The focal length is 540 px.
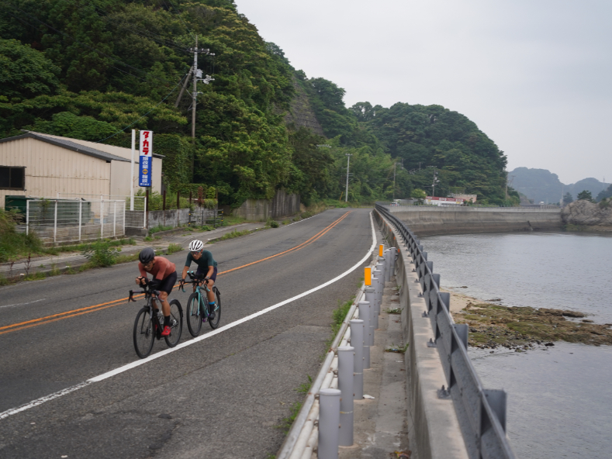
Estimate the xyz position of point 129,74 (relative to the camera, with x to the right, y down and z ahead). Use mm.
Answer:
(-16371, -14396, 49725)

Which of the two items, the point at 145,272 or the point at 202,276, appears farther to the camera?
the point at 202,276

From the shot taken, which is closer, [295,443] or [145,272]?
[295,443]

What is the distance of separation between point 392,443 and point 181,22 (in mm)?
56145

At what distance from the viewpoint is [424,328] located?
748 cm

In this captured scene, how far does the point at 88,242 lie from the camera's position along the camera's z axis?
24.1m

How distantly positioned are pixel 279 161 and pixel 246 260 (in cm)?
2972

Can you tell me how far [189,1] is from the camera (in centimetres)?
6524

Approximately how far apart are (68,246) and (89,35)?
1307 inches

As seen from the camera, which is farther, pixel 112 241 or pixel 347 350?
pixel 112 241

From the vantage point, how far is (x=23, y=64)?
1651 inches

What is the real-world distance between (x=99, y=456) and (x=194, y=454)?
2.86 ft

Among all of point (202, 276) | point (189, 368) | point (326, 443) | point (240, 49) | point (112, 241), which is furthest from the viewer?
point (240, 49)

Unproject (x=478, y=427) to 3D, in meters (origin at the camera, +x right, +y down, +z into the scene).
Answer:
(0.99, 1.14, 3.11)

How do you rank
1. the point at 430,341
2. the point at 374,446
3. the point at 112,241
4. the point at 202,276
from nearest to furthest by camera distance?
the point at 374,446 → the point at 430,341 → the point at 202,276 → the point at 112,241

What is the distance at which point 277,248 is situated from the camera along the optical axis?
1121 inches

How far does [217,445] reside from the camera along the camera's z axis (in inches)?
212

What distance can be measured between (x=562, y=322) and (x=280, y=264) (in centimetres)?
1158

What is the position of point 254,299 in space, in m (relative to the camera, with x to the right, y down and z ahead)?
(-1.33, 1.80, 13.77)

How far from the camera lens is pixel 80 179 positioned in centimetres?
2866

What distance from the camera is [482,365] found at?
1534cm

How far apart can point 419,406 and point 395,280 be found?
1253 centimetres

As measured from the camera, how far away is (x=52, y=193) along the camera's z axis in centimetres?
2845
